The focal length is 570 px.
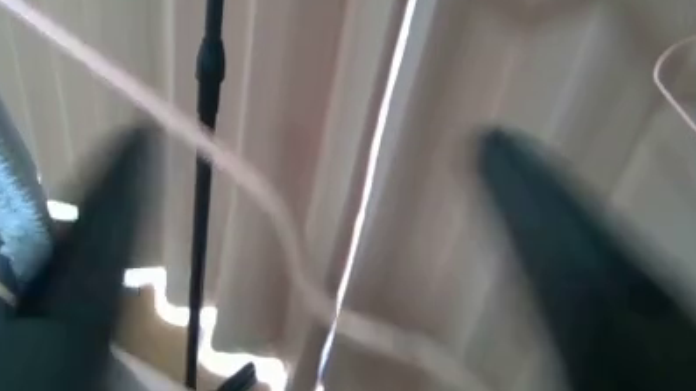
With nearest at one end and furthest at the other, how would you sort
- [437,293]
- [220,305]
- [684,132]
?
1. [684,132]
2. [437,293]
3. [220,305]

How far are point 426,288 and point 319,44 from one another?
38.3 cm

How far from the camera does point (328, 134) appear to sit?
2.530 feet

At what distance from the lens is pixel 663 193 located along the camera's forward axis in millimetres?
606

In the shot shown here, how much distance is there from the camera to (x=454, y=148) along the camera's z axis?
702mm

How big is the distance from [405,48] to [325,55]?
118 mm

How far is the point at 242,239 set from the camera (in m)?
0.997

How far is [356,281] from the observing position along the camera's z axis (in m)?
0.905

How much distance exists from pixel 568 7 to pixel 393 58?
190mm

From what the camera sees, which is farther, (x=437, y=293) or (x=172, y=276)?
(x=172, y=276)

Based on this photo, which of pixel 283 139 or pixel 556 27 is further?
pixel 283 139

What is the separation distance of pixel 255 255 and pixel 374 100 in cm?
43.2

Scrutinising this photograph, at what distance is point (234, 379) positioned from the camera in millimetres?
1217

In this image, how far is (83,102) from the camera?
1045 mm

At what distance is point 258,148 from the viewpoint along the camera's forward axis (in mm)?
877

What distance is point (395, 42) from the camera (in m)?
0.644

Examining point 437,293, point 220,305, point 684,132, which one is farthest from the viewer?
point 220,305

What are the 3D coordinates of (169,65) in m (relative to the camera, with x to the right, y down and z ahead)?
(-0.287, -0.207, 0.862)

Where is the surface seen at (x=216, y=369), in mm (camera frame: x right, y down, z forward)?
(-290, 381, 1222)

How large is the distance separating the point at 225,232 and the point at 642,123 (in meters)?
0.678

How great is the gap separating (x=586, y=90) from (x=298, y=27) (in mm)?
350

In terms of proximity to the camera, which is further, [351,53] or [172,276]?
[172,276]

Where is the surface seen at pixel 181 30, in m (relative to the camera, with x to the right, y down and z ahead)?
(-0.253, -0.250, 0.816)
